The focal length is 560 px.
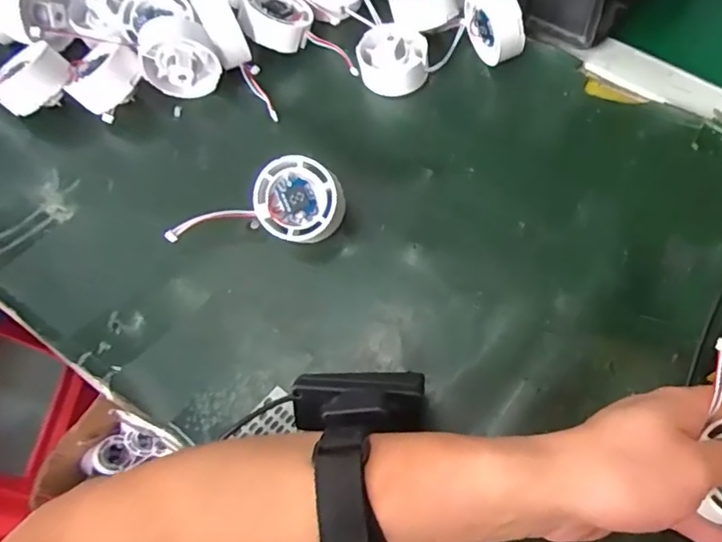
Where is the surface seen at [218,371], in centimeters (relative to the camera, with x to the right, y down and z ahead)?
(-8.4, 6.2, 36.1)

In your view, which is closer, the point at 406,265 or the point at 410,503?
the point at 410,503

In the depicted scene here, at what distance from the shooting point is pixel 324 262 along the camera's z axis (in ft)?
1.29

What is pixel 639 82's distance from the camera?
1.410 feet

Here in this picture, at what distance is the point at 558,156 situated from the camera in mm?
415

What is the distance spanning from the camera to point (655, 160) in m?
0.40

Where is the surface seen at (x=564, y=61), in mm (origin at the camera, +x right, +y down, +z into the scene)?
(170, -174, 449)

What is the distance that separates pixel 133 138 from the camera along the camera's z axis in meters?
0.47

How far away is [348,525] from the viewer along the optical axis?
243 millimetres

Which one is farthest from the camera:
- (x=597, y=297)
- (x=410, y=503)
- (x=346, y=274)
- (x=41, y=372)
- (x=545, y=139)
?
(x=41, y=372)

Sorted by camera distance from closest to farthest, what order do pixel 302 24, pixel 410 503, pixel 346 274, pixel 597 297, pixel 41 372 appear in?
pixel 410 503 < pixel 597 297 < pixel 346 274 < pixel 302 24 < pixel 41 372

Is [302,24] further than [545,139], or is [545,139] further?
[302,24]

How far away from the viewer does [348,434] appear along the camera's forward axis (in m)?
0.27

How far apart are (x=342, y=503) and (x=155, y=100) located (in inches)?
14.29

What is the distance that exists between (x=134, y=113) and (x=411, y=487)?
37.7 centimetres

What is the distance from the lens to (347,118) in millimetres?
464

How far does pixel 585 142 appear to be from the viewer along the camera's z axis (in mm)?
415

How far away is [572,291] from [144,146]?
34.6 cm

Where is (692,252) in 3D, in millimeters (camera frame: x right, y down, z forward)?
(229, -13, 355)

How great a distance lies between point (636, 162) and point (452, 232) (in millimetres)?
153

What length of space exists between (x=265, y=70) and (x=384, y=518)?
37.6 cm

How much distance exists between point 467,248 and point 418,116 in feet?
0.44

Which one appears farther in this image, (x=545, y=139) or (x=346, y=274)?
(x=545, y=139)
